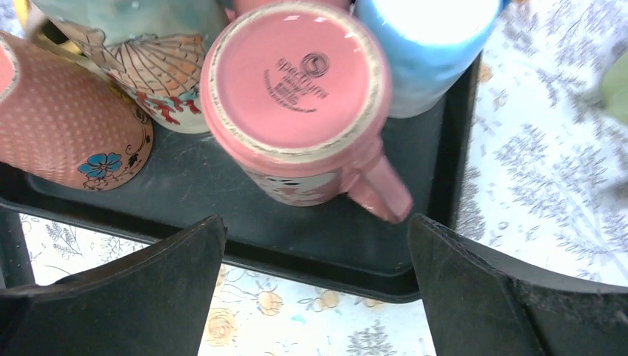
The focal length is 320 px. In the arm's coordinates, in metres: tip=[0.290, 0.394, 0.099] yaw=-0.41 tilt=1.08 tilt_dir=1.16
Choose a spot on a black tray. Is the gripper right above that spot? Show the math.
Black tray: pixel (323, 245)
Where the gripper would land: (316, 231)
Gap right in the image ≈ 0.005 m
Gap up in the image ≈ -0.010 m
Image right, in the arm's axes = (cos(yaw), sin(yaw)) = (cos(-0.41), sin(-0.41)) = (0.917, -0.399)
Image up, in the arm's axes = (-sin(yaw), cos(yaw)) = (0.399, 0.917)
Move = gap right * image right + gap up * image up = 0.005 * (0.917, -0.399) + (-0.010) * (0.399, 0.917) = (0.001, -0.011) m
New position = tip + move = (0.290, 0.394) + (0.001, -0.011) = (0.291, 0.383) m
Distance to move = sqrt(0.001^2 + (-0.011)^2) = 0.011 m
Lined up (within 0.02 m)? 0.011 < 0.02, so yes
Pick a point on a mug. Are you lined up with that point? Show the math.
Mug: pixel (295, 77)
Where the gripper would land: (316, 231)
Gap right in the image ≈ -0.009 m
Gap up in the image ≈ 0.060 m
Image right, in the arm's axes = (cos(yaw), sin(yaw)) = (cos(-0.41), sin(-0.41)) = (0.917, -0.399)
Image up, in the arm's axes = (-sin(yaw), cos(yaw)) = (0.399, 0.917)
Move = gap right * image right + gap up * image up = -0.009 * (0.917, -0.399) + 0.060 * (0.399, 0.917) = (0.016, 0.059) m
New position = tip + move = (0.290, 0.394) + (0.016, 0.059) = (0.306, 0.453) m
Distance to move = sqrt(0.016^2 + 0.059^2) = 0.061 m
Lined up (within 0.02 m)? 0.061 >= 0.02, so no
